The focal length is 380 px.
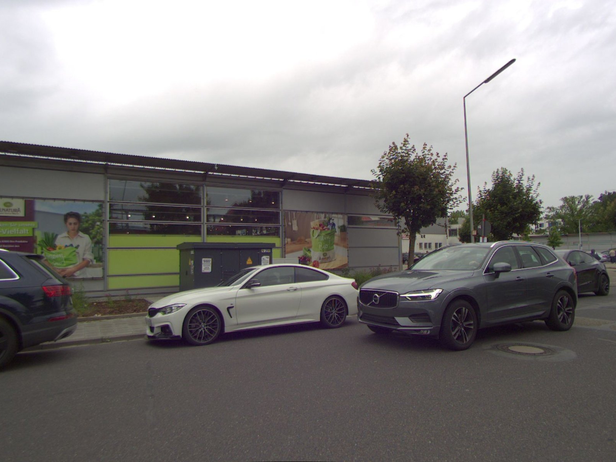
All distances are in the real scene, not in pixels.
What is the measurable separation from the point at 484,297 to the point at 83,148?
13.9 metres

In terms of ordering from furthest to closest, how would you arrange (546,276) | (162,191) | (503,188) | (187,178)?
1. (503,188)
2. (162,191)
3. (187,178)
4. (546,276)

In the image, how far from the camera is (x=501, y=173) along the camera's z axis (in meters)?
24.6

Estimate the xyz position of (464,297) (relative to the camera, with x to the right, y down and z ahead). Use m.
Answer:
(2.35, 0.97, 5.79)

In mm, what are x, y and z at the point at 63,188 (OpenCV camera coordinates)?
(-8800, -1464, 13365)

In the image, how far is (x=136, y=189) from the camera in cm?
1638

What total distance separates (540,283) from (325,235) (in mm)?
12760

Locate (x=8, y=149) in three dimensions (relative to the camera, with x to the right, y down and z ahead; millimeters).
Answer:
(-10025, -2597, 12383)

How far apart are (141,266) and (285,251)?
6.41m

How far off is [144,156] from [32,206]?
4099 mm

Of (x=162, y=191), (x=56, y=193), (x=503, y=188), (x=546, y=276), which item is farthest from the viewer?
(x=503, y=188)

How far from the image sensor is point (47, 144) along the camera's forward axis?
42.8 ft

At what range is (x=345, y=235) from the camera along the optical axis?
1990 cm

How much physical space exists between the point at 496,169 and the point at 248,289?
2220 cm

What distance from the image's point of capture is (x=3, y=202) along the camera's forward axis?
1238cm

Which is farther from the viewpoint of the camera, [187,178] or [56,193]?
[187,178]

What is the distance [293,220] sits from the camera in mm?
18233

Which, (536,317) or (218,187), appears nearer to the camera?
(536,317)

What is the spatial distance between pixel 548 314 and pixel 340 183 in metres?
13.3

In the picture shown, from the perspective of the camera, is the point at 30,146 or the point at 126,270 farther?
the point at 126,270

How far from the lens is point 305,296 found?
7.72 metres

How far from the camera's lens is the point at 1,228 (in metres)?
12.3

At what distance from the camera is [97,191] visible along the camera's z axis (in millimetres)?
13944
